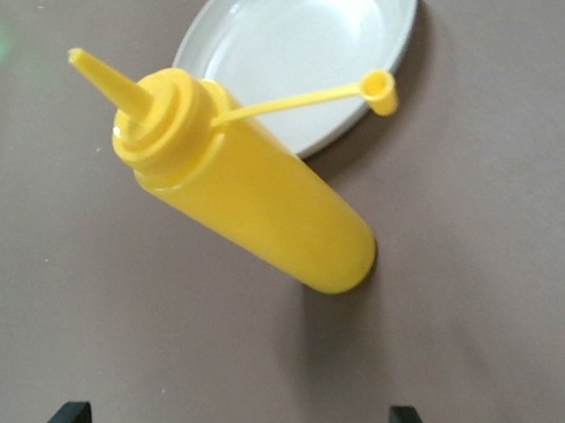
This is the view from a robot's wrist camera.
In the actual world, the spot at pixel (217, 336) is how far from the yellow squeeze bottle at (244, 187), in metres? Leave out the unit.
0.158

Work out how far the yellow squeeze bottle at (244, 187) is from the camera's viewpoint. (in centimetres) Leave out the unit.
18.2

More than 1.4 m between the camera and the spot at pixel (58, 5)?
No.

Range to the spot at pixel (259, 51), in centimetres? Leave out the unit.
38.7

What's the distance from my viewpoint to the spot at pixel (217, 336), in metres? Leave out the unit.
0.311

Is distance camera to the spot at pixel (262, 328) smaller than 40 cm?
Yes.

